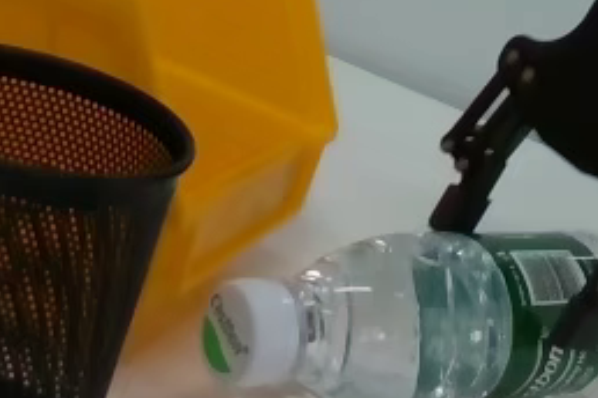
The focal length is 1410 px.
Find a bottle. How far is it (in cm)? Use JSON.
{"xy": [427, 322], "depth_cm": 45.7}
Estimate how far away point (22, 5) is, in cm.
43.1
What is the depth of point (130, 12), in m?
0.42
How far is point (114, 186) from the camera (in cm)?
32.6
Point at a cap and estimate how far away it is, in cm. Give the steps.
Location: (253, 329)
Edge pixels: (251, 278), (251, 385)
Apparent size = 385 − 278 = 107 px
True size ≈ 3.1 cm
Distance from the camera = focal length × true size ÷ apparent size = 1410 × 3.1 ÷ 107 = 40.9 cm
